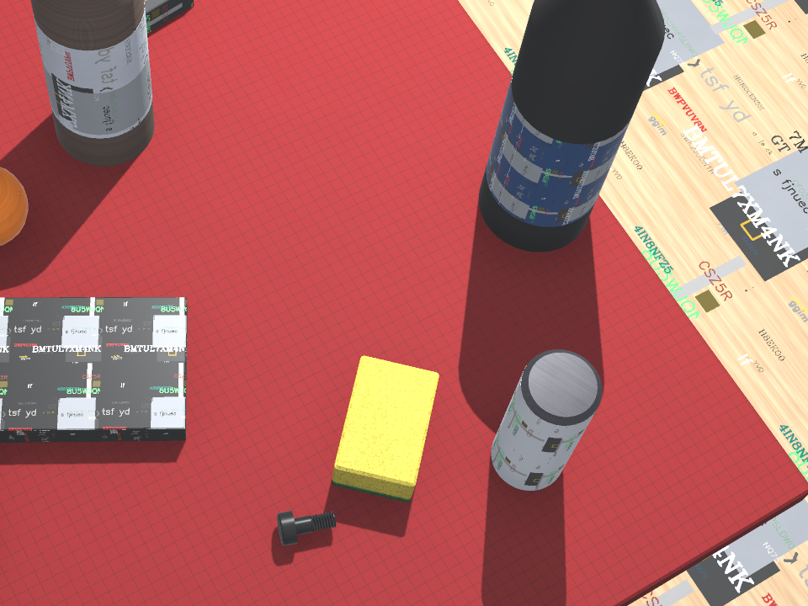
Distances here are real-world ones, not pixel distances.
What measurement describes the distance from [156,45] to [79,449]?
0.35 meters

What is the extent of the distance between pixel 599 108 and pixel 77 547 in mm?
458

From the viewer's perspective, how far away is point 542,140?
40.47 inches

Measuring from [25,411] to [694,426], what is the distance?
481 millimetres

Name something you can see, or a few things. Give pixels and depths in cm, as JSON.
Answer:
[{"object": "sponge", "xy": [385, 429], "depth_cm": 104.2}]

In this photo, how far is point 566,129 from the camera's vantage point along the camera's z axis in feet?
3.30

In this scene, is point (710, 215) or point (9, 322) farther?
point (710, 215)

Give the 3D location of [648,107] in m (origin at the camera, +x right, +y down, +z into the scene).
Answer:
(0.321, -0.257, 1.975)

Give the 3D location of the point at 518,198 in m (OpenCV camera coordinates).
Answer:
(0.084, -0.077, 1.101)

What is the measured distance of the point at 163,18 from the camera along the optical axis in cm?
121.1

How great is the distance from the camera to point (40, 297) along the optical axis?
1073mm

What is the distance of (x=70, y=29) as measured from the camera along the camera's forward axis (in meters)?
1.00

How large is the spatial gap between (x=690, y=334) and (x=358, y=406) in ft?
0.89

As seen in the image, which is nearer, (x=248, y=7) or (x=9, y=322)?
(x=9, y=322)

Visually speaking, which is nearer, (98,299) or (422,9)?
(98,299)

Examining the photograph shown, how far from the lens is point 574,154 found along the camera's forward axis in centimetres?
103.3

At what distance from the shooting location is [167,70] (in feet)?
3.93

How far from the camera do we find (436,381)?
1063 millimetres
